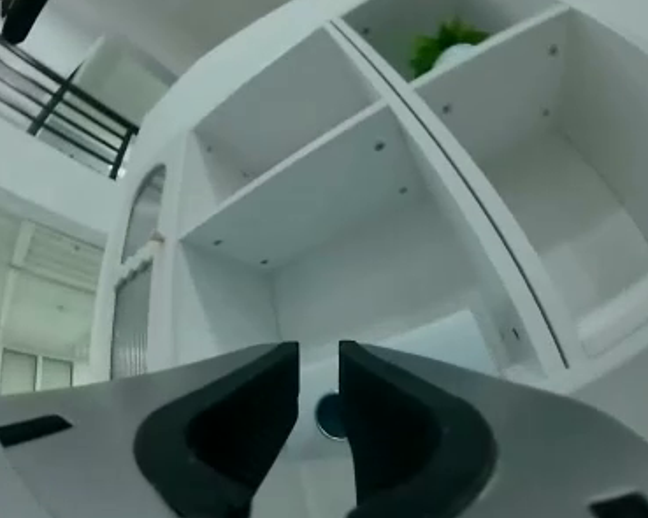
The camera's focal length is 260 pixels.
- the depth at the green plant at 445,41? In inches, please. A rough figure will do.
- Roughly 12 in.
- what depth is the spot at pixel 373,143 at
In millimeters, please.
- Roughly 311 mm.
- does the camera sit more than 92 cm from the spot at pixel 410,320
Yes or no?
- No.
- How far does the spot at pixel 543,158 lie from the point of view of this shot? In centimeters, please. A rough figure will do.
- Roughly 34 cm.
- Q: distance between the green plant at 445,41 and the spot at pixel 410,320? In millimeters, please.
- Roughly 436 mm.
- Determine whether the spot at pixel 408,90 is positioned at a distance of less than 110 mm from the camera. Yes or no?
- No.
